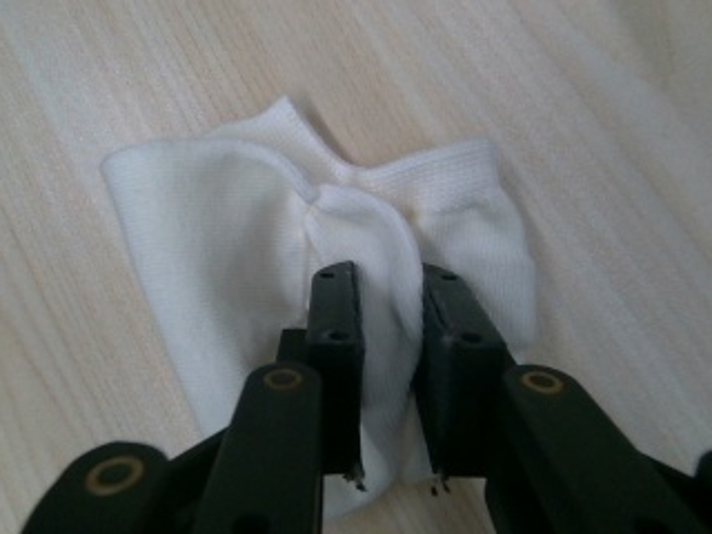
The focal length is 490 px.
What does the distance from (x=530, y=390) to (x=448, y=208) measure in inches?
1.56

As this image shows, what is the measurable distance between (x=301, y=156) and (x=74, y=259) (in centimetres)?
6.8

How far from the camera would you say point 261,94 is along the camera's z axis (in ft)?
0.385

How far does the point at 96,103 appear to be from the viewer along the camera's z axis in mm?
120

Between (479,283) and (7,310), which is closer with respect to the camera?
(479,283)

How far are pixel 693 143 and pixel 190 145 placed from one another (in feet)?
0.358

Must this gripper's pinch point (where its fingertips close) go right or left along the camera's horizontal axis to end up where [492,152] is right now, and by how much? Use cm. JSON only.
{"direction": "right", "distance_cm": 2.7}

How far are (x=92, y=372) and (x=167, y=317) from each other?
0.141ft

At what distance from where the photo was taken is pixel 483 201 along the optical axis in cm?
9.3

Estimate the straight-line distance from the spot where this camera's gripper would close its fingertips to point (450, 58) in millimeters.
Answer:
58

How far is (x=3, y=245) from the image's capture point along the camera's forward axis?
0.397 feet

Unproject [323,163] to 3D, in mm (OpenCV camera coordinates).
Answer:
(-7, -21, 98)

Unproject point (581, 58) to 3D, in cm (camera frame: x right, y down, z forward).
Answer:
(5.2, -4.8, 11.2)

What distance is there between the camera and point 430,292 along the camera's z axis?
0.279 feet

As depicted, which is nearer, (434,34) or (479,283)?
(479,283)

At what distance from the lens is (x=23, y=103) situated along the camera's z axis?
12.1cm

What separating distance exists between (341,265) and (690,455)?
8.8 cm

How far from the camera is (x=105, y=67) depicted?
120 millimetres

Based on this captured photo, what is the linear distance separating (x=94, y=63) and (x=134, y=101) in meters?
0.015

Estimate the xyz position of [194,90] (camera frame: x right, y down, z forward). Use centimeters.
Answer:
(-4.0, -4.4, 11.8)

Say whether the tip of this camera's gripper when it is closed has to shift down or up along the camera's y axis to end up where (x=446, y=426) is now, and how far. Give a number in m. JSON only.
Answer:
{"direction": "down", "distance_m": 0.017}

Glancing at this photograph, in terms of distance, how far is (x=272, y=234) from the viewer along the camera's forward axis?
96 mm

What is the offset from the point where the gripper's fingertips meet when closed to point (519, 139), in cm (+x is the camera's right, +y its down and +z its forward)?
(3.4, -3.6, 0.0)

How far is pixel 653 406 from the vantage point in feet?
0.360
